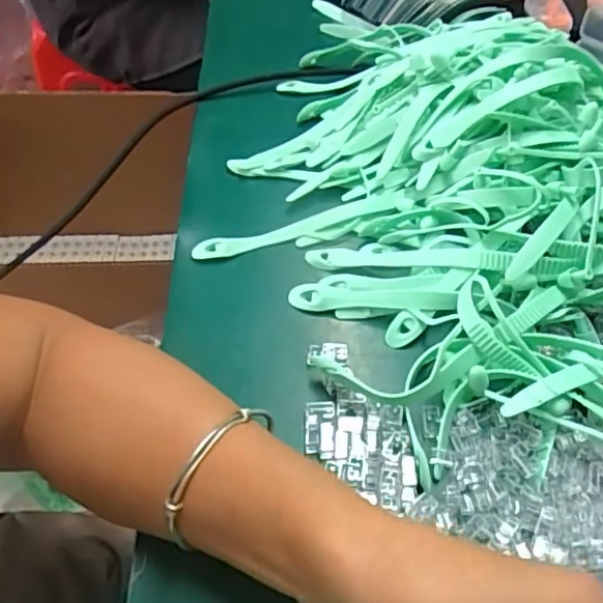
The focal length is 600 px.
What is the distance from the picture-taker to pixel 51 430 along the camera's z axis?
0.941 feet

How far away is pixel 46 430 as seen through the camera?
0.288 meters

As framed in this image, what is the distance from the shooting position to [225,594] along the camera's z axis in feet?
0.942

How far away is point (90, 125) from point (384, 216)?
0.675 metres

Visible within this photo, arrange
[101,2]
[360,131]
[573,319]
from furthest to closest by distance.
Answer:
[101,2]
[360,131]
[573,319]

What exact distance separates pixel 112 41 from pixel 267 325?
76.0 centimetres

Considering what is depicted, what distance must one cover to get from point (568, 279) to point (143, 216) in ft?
2.937

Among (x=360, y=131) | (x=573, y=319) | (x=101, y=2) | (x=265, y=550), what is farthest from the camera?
(x=101, y=2)

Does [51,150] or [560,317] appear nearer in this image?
[560,317]

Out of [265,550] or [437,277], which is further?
[437,277]

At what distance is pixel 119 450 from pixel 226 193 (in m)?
0.232

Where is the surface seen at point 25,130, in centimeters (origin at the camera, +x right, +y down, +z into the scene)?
(-41.8, -26.4, 95.7)

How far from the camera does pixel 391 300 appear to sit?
0.363 metres

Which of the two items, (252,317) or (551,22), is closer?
(252,317)

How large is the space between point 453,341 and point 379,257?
85mm

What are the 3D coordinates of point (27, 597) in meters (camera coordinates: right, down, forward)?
(-0.167, 0.181, 0.399)

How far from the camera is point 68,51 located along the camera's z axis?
3.265 feet

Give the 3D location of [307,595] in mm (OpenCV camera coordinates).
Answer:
(3, 105, 222)

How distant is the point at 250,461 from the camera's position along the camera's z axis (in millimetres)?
246

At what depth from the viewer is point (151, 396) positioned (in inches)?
10.85

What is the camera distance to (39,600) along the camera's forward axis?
397 mm

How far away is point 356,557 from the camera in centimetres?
20.5

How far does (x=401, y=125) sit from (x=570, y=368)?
8.41 inches
